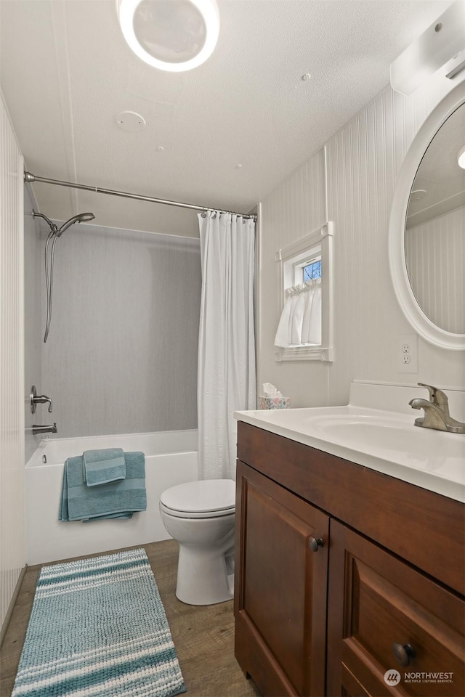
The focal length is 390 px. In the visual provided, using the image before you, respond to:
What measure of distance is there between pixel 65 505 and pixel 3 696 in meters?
1.03

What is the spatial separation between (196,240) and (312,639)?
3.19 meters

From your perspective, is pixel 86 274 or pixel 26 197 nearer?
pixel 26 197

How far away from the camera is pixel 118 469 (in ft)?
7.76

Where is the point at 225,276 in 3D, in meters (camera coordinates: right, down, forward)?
(-0.05, -0.50, 2.70)

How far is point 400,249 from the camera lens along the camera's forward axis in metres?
1.48

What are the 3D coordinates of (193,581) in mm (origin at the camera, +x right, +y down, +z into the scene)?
(-179, 1073, 1796)

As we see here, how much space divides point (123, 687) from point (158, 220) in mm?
2812

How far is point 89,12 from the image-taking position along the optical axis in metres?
1.25

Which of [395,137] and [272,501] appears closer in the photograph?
[272,501]

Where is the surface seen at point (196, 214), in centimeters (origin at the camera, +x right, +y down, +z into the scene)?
(-27, -101, 294)

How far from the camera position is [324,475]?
94 centimetres

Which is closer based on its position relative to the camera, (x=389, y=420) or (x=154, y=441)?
(x=389, y=420)

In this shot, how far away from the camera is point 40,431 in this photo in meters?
2.62

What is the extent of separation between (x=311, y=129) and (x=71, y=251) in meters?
2.16

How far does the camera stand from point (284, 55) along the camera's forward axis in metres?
1.42

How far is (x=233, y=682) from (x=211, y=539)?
52cm

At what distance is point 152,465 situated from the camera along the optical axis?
252 cm

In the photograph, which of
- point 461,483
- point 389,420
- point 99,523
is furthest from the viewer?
point 99,523

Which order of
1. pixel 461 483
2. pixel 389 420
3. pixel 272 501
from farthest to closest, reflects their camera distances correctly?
pixel 389 420 → pixel 272 501 → pixel 461 483

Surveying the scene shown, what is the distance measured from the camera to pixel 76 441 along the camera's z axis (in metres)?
3.06

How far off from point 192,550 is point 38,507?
39.7 inches

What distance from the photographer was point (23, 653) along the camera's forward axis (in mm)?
1471
